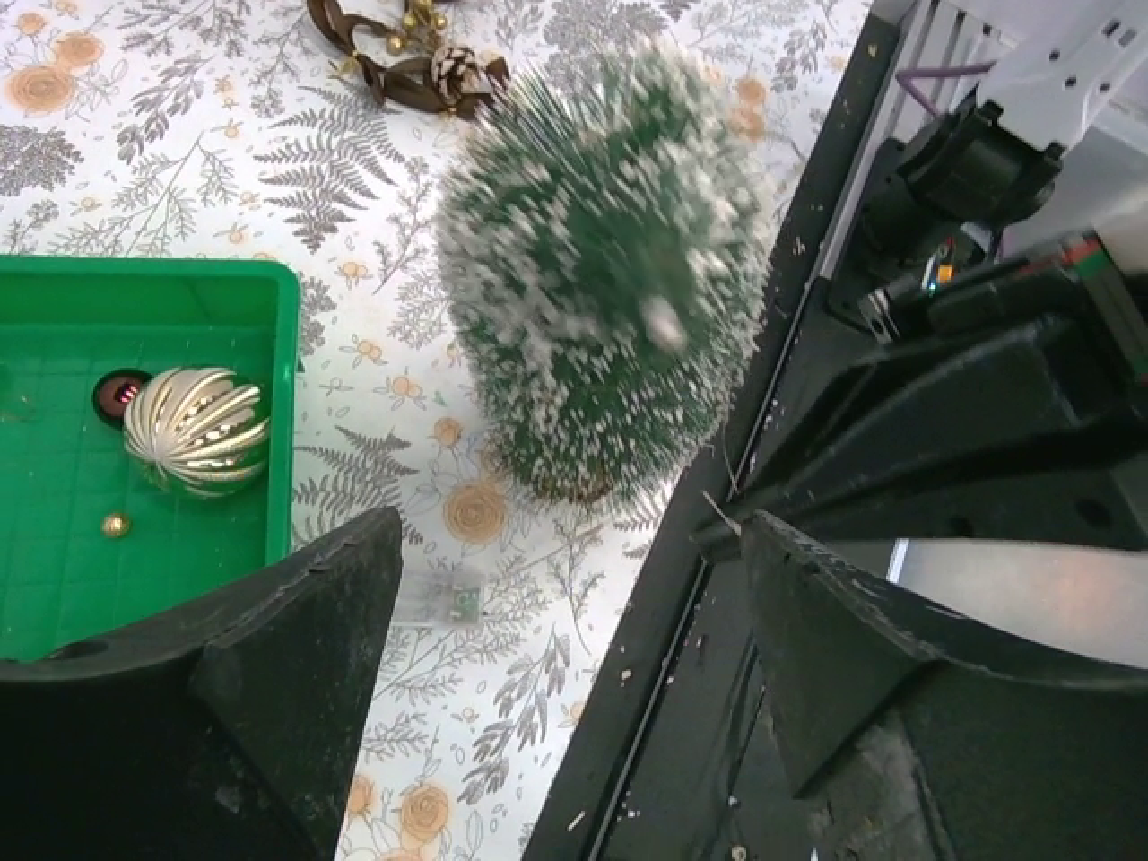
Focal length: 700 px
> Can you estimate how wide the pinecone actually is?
around 36 mm
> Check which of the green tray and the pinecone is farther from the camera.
the pinecone
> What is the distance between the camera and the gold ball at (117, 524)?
around 397 mm
